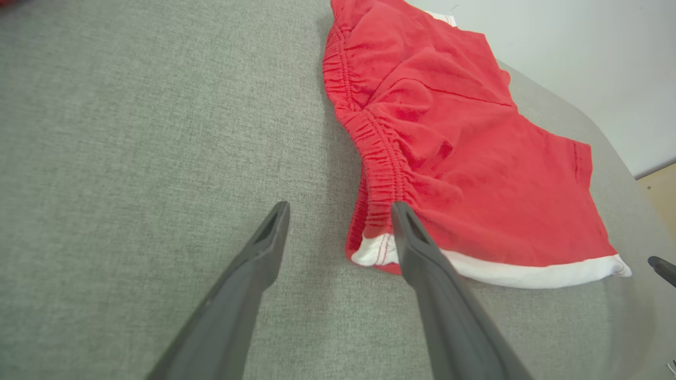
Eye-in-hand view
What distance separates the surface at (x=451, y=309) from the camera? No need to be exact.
63 mm
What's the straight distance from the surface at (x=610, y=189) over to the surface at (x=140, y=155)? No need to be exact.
522 mm
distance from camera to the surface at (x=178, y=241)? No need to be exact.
106 mm
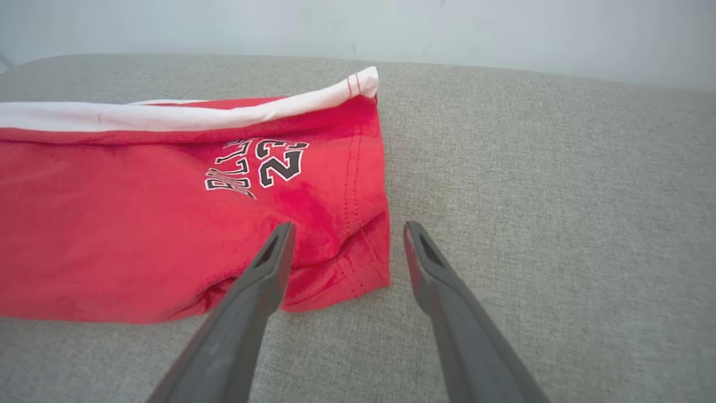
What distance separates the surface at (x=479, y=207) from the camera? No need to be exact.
141 mm
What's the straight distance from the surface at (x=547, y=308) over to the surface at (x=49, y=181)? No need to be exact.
266 mm
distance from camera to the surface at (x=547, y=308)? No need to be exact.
113 mm
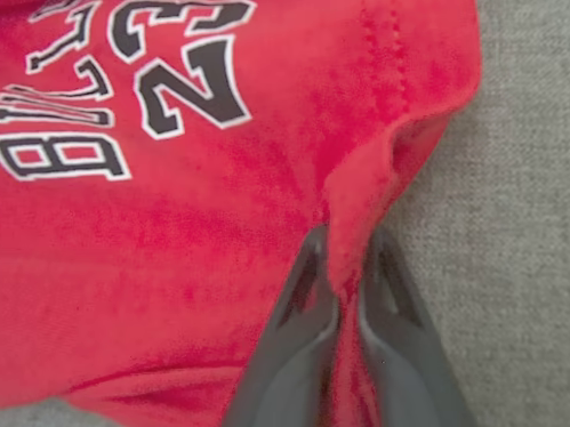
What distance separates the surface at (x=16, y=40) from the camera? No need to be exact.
131 mm
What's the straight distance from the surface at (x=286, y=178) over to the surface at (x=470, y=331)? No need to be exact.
41 mm
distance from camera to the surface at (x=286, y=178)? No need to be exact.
101 mm
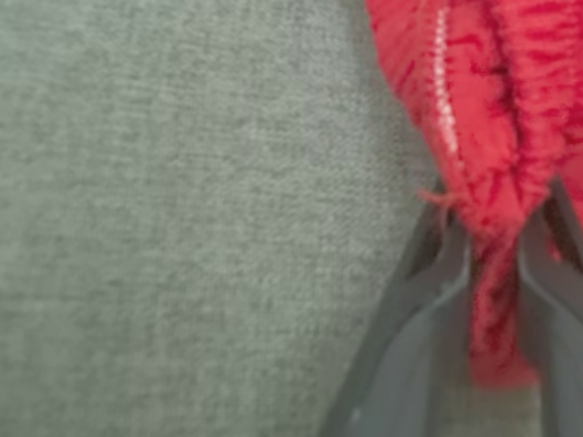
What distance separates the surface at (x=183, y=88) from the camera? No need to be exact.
99 mm
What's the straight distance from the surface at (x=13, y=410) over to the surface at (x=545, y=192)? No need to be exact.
68 mm
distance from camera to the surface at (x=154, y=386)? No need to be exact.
88 mm
